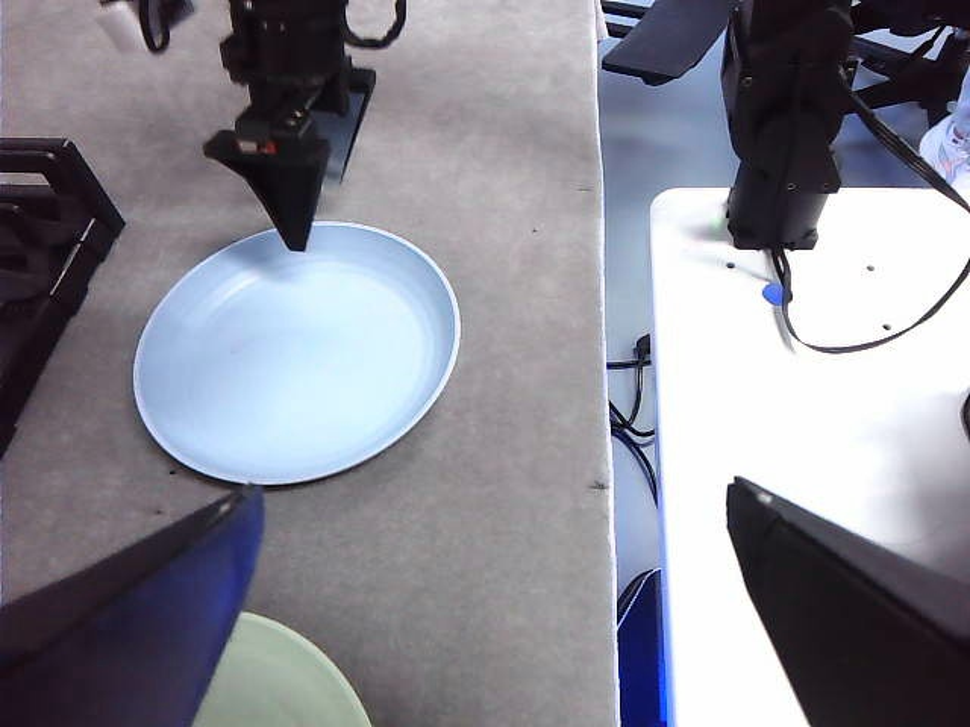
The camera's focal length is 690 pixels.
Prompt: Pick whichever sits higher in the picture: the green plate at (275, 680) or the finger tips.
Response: the finger tips

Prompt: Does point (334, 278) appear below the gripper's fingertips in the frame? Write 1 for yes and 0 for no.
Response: 0

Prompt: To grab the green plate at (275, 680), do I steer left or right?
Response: left

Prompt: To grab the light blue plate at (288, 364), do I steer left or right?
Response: left

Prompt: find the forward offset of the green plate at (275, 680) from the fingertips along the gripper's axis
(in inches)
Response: about 5.7 inches

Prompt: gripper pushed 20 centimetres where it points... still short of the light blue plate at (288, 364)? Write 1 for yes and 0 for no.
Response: 1

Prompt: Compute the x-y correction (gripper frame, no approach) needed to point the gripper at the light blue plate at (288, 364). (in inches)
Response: left 5.3 inches, down 3.4 inches

